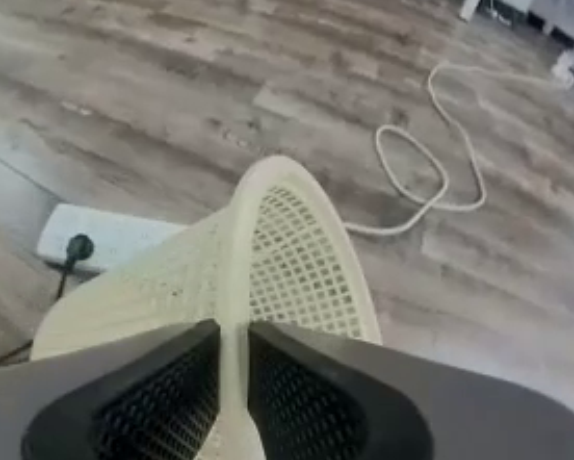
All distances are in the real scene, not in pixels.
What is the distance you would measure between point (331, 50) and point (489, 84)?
614 millimetres

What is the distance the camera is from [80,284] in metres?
0.39

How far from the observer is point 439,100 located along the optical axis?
2.702 feet

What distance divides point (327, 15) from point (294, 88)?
1.711ft

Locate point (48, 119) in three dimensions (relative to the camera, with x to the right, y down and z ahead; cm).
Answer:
(-49.4, -21.5, 50.8)

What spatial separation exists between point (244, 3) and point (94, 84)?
647mm

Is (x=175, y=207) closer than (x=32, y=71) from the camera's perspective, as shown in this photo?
Yes

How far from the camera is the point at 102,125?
534 mm

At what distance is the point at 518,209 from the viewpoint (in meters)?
0.68

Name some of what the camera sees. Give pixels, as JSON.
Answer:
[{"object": "white cable", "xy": [429, 161]}]

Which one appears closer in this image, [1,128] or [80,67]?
[1,128]

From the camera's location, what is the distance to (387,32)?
99.8 centimetres

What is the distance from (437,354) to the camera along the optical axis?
474mm

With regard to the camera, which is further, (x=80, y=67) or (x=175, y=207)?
(x=80, y=67)

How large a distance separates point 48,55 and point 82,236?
622 mm

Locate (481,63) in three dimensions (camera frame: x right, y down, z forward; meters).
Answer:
(0.794, -0.614, 1.053)

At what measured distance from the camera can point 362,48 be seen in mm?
885

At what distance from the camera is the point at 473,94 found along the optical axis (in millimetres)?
899
